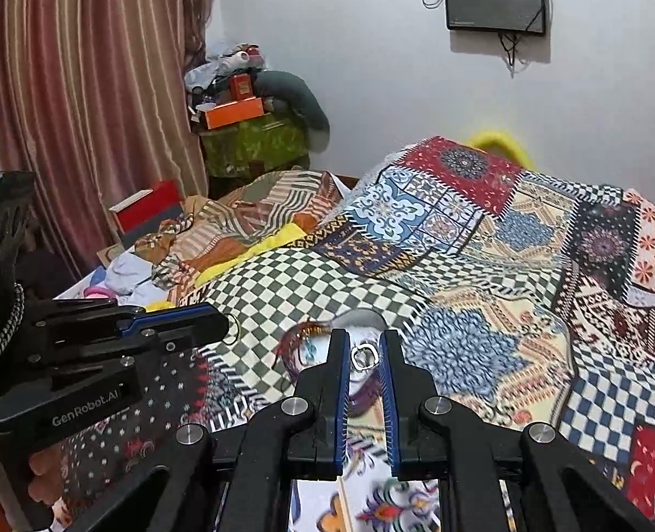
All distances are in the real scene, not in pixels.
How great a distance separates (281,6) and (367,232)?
1667 mm

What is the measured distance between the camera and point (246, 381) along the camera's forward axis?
12.13 inches

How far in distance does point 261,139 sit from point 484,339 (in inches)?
59.68

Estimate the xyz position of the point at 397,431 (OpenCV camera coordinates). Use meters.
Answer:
(0.016, 0.040, 0.072)

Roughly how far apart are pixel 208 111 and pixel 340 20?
771mm

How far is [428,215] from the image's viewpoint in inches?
22.50

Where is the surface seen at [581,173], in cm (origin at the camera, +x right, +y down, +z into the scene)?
(101.6, -37.1, 103.9)

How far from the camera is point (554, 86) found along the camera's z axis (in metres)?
0.93

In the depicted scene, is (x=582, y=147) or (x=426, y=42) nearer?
(x=582, y=147)

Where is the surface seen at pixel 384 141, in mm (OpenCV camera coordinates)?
(274, -614, 1571)

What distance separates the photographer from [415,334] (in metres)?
0.32

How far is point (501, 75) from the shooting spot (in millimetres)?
1048

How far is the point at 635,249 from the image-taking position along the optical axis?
423 millimetres

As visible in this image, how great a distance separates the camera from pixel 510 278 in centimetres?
37.1

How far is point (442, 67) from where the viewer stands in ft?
3.88

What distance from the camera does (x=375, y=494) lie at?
18.4 centimetres

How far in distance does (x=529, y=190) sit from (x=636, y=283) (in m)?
0.30

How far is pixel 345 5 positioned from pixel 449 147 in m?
1.12

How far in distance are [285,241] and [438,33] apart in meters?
1.14

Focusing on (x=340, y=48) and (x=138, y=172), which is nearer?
(x=340, y=48)

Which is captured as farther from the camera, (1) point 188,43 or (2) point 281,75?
(1) point 188,43

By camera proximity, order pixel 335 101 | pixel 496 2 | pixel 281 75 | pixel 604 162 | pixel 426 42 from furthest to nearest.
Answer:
1. pixel 335 101
2. pixel 281 75
3. pixel 426 42
4. pixel 604 162
5. pixel 496 2

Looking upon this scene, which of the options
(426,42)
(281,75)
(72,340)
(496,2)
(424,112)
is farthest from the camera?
(281,75)
